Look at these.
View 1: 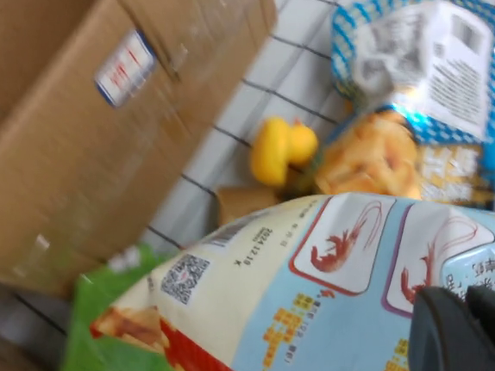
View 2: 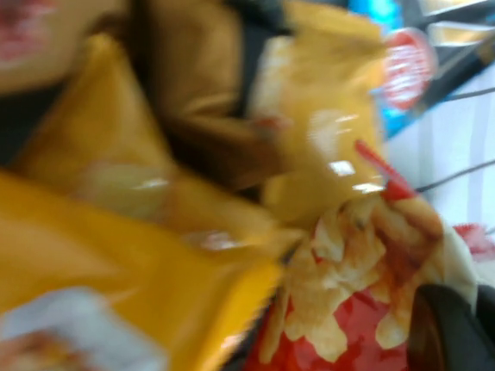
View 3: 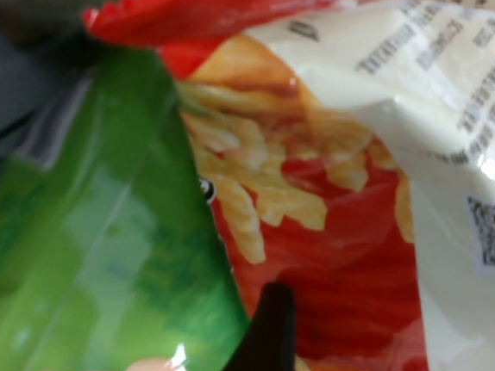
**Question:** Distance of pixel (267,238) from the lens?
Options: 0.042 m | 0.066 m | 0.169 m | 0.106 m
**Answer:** 0.106 m

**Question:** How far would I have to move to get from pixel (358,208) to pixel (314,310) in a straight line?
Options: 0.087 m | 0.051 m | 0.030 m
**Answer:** 0.030 m

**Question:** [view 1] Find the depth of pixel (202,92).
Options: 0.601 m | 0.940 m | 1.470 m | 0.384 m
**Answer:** 0.384 m

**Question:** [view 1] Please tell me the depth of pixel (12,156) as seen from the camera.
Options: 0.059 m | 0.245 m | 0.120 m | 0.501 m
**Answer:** 0.245 m

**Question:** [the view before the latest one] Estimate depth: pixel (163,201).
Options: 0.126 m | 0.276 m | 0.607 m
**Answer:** 0.126 m

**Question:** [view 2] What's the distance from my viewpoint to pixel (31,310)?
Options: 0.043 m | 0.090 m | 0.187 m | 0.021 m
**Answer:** 0.090 m

